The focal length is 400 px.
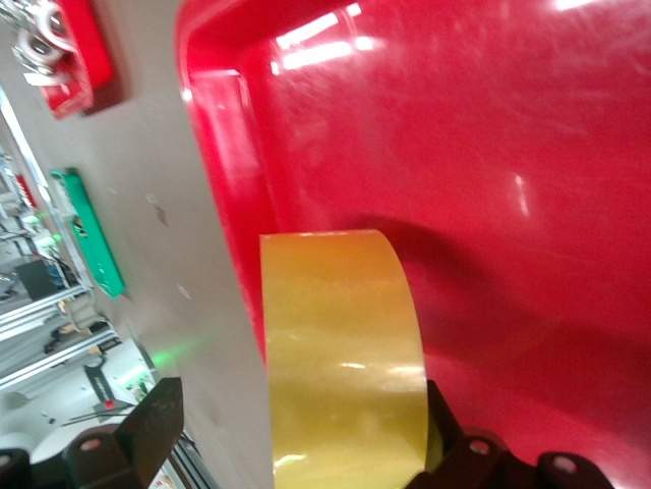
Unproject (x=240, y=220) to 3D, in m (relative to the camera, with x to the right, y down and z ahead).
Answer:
(-0.056, -0.016, 0.253)

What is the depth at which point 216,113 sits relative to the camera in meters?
0.23

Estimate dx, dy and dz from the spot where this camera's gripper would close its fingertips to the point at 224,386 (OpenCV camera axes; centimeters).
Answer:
(-14.0, 14.4, 40.5)

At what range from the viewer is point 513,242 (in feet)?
0.47

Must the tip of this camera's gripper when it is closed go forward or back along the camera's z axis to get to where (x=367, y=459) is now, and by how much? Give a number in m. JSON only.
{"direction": "back", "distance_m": 0.042}

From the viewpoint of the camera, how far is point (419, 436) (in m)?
0.12

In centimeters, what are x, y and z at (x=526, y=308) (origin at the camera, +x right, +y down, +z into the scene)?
(7.5, 2.3, 14.8)

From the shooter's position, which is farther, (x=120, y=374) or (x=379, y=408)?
(x=120, y=374)

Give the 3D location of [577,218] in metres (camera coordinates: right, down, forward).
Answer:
(0.078, -0.009, 0.122)

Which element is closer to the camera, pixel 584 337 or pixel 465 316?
pixel 584 337

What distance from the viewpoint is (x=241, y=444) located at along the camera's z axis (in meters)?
0.63

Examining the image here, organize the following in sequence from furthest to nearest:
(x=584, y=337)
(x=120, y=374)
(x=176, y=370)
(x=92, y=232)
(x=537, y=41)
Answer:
(x=120, y=374), (x=92, y=232), (x=176, y=370), (x=584, y=337), (x=537, y=41)

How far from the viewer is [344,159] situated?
0.19 m

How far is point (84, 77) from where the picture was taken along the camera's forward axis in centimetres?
38.8

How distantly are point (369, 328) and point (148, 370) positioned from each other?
120.7cm

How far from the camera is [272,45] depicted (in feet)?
0.65

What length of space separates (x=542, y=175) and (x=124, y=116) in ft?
1.47

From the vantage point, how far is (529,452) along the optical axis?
0.570 feet

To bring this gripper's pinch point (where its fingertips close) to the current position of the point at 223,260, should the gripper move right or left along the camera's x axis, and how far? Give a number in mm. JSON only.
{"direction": "left", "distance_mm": 88}

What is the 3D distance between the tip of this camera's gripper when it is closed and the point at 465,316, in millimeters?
77

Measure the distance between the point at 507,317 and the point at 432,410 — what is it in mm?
54

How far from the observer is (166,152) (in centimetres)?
38.0

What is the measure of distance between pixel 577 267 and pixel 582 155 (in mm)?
37

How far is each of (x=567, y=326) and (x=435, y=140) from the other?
0.269 feet

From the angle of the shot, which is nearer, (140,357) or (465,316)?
(465,316)

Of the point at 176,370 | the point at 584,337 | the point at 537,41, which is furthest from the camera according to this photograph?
the point at 176,370

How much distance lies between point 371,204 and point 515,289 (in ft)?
0.24
